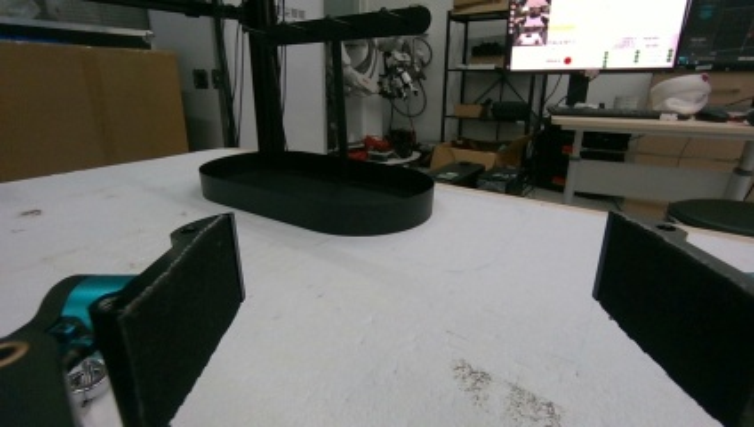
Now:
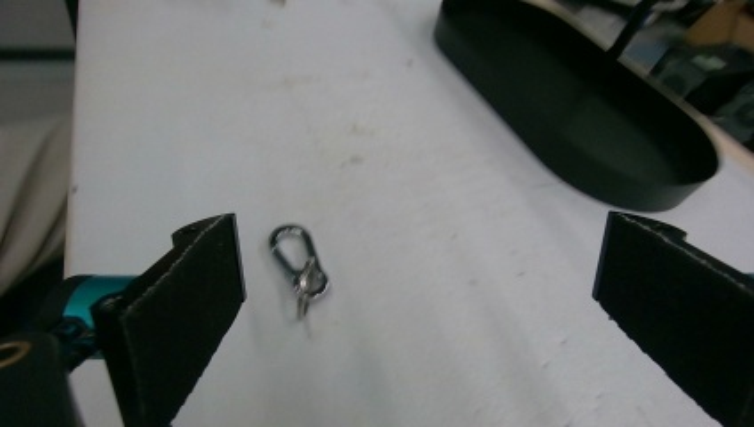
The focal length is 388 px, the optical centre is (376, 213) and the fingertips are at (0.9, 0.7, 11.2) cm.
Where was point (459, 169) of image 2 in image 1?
[246, 256]
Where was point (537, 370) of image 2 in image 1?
[356, 347]
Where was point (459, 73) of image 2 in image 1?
[233, 207]
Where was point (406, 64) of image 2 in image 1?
[180, 215]
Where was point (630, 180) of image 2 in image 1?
[380, 209]
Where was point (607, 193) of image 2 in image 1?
[374, 225]
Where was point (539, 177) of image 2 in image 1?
[318, 238]
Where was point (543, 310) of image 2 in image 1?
[347, 308]
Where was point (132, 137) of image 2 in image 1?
out of view
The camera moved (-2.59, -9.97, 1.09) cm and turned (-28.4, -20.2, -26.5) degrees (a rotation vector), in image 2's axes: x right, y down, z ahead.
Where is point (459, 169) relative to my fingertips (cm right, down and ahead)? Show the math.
Match in image 1: (246, 256)
Lens distortion: small
With the camera's turn undone = (246, 256) rotated by (28.4, 20.2, 26.5) degrees = (421, 29)
Disparity in y = 29 - 169 = -140 px
Pixels from centre = 29 - 213 = -184 px
Depth = (focal length × move down - pixels from centre × move ahead) / disparity = (388 × (-9.97) - (-184) × 1.09) / (-140) = (-3868.36 - (-200.56)) / (-140) = -3667.8 / (-140) = 26.2 cm
Right of the camera = (x - centre x) × depth / focal length = (459 - 376) × 26.2 / 388 = 5.6 cm
Down from the camera = (y - centre y) × depth / focal length = (169 - 213) × 26.2 / 388 = -3.0 cm
Offset = (right, down, depth) - fingertips = (5.6, -3.0, 26.2) - (0.9, 0.7, 11.2) = (4.7, -3.7, 15.0) cm
If I closed now, would that point be between the fingertips? no
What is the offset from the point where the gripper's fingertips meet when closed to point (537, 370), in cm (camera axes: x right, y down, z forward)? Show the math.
Match in image 1: (356, 347)
Lens distortion: small
With the camera's turn undone = (356, 347) rotated by (28.4, 20.2, 26.5) degrees = (479, 164)
Disparity in y = 164 - 370 = -206 px
Pixels from centre = 164 - 213 = -49 px
Depth = (focal length × move down - pixels from centre × move ahead) / disparity = (388 × (-9.97) - (-49) × 1.09) / (-206) = (-3868.36 - (-53.41)) / (-206) = -3814.95 / (-206) = 18.5 cm
Right of the camera ≈ 7.8 cm
Down from the camera ≈ 7.6 cm
Offset = (right, down, depth) - fingertips = (7.8, 7.6, 18.5) - (0.9, 0.7, 11.2) = (6.9, 6.9, 7.3) cm
If I closed now, would that point be between the fingertips? no
